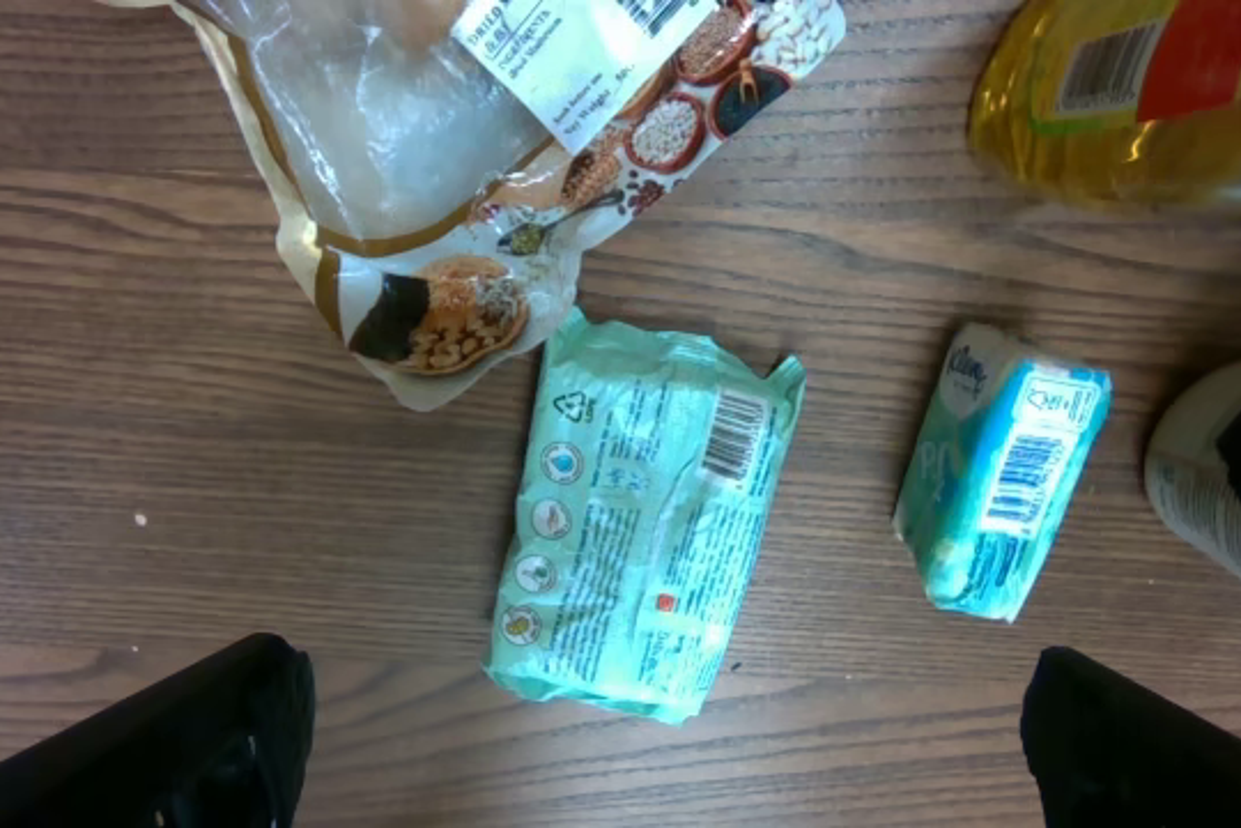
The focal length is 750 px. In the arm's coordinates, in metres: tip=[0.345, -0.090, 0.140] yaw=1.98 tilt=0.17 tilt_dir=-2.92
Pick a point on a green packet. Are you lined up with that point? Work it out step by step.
Green packet: at (663, 426)
Spot straight below the gripper: (645, 408)
Error right in the image ≈ 0.005 m
Error up in the image ≈ -0.006 m
Image right, in the arm's axes = (cos(yaw), sin(yaw)) = (cos(1.98), sin(1.98)) = (-0.398, 0.917)
Image up, in the arm's axes = (-sin(yaw), cos(yaw)) = (-0.917, -0.398)
Move = error right · image right + error up · image up = 0.005 · (-0.398, 0.917) + (-0.006) · (-0.917, -0.398) = (0.004, 0.007) m
New position = tip + move = (0.345, -0.090) + (0.004, 0.007) = (0.349, -0.083) m
Length of the move = √(0.004² + 0.007²) = 0.008 m
Lined up (within 0.02 m)? 0.008 < 0.02, so yes
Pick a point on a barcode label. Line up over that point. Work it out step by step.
Barcode label: at (738, 424)
Spot straight below the gripper: (645, 408)
Error right in the image ≈ 0.027 m
Error up in the image ≈ -0.005 m
Image right, in the arm's axes = (cos(yaw), sin(yaw)) = (cos(1.98), sin(1.98)) = (-0.398, 0.917)
Image up, in the arm's axes = (-sin(yaw), cos(yaw)) = (-0.917, -0.398)
Move = error right · image right + error up · image up = 0.027 · (-0.398, 0.917) + (-0.005) · (-0.917, -0.398) = (-0.006, 0.027) m
New position = tip + move = (0.345, -0.090) + (-0.006, 0.027) = (0.339, -0.063) m
Length of the move = √((-0.006)² + 0.027²) = 0.028 m
Lined up already (within 0.02 m)? 0.028 ≥ 0.02, so no
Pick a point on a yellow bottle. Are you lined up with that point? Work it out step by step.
Yellow bottle: at (1157, 102)
Spot straight below the gripper: (645, 408)
Error right in the image ≈ 0.094 m
Error up in the image ≈ 0.077 m
Image right, in the arm's axes = (cos(yaw), sin(yaw)) = (cos(1.98), sin(1.98)) = (-0.398, 0.917)
Image up, in the arm's axes = (-sin(yaw), cos(yaw)) = (-0.917, -0.398)
Move = error right · image right + error up · image up = 0.094 · (-0.398, 0.917) + 0.077 · (-0.917, -0.398) = (-0.108, 0.056) m
New position = tip + move = (0.345, -0.090) + (-0.108, 0.056) = (0.237, -0.034) m
Length of the move = √((-0.108)² + 0.056²) = 0.122 m
Lined up (within 0.02 m)? 0.122 ≥ 0.02, so no
